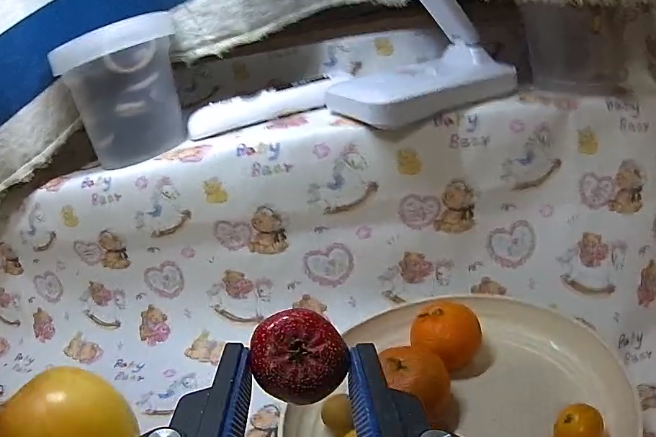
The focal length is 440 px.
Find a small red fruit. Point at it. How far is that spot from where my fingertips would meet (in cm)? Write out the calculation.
Where the fingertips would meet: at (303, 363), depth ≈ 12.9 cm
Small red fruit: at (297, 348), depth ≈ 11.5 cm
Forward = object depth - fingertip depth = 11.5 - 12.9 = -1.4 cm
Right of the fingertips ≈ -0.2 cm
Down from the fingertips ≈ -0.8 cm
Distance = √(forward² + right² + down²) = √((-1.4)² + (-0.2)² + (-0.8)²) = 1.6 cm
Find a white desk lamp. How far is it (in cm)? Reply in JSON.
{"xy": [405, 95], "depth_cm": 25.2}
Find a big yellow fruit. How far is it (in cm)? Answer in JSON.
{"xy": [69, 417], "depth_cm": 19.1}
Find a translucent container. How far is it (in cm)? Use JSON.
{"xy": [117, 69], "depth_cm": 28.2}
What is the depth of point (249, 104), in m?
0.333
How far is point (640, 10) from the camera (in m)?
0.237
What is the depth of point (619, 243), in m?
0.250
